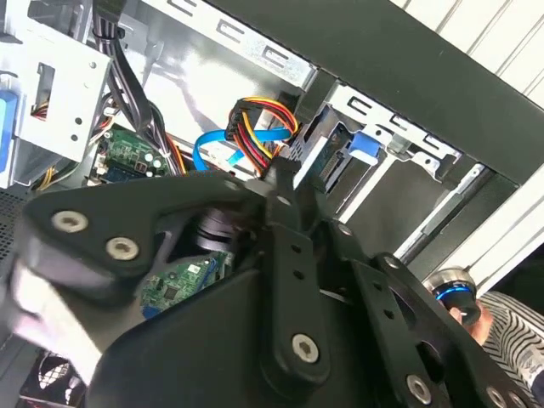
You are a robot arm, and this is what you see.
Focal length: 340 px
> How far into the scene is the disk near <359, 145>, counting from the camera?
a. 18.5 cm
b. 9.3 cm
a.
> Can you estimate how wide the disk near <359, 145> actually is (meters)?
0.017 m
